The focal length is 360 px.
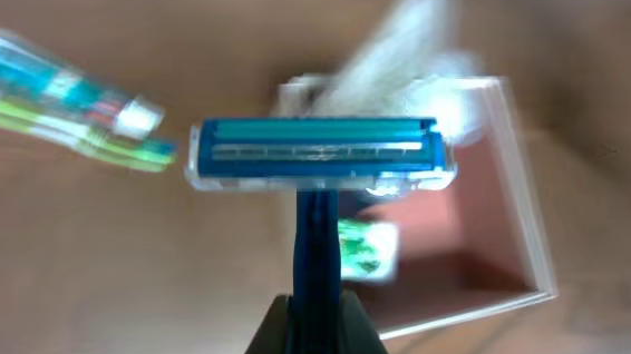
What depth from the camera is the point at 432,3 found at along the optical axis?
0.479 m

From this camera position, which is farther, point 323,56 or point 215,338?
point 323,56

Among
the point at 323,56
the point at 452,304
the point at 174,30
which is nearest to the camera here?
the point at 452,304

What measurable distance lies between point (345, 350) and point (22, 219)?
0.324 m

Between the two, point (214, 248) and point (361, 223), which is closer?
point (214, 248)

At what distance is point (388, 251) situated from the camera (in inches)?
14.19

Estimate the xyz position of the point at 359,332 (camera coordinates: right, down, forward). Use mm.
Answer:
(9, 30, 70)

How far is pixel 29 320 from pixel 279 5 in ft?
1.243

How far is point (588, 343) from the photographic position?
0.410 m

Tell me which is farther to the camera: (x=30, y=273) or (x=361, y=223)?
(x=361, y=223)

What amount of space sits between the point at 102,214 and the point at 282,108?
0.194 meters

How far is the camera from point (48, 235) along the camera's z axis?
0.284 m

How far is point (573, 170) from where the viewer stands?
473 mm

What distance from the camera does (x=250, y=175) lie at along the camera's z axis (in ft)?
0.242

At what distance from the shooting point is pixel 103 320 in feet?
0.916

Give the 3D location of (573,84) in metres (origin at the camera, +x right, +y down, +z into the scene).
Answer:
(0.365, -0.132, 0.519)

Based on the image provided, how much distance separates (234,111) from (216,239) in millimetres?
127

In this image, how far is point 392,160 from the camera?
3.05 inches

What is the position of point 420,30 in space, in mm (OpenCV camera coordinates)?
(133, -185, 462)

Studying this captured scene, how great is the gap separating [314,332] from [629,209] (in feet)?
1.908

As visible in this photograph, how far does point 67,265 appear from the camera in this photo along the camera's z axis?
28.2cm

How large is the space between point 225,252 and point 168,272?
5.0 cm

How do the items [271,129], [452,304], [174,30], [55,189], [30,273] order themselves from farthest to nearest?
[174,30] > [452,304] > [55,189] > [30,273] > [271,129]
